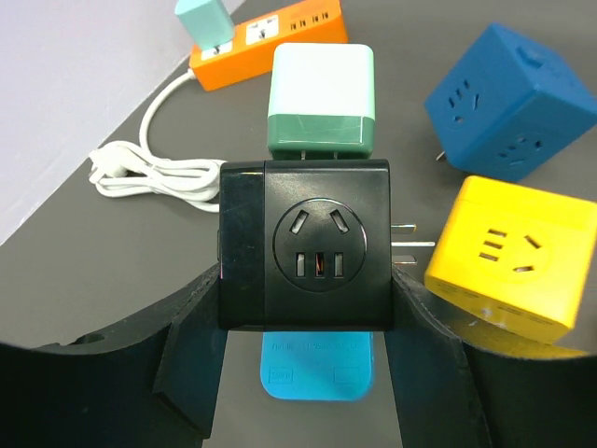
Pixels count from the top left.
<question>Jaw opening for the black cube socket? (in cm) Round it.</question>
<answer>6</answer>
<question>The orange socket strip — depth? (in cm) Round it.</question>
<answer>34</answer>
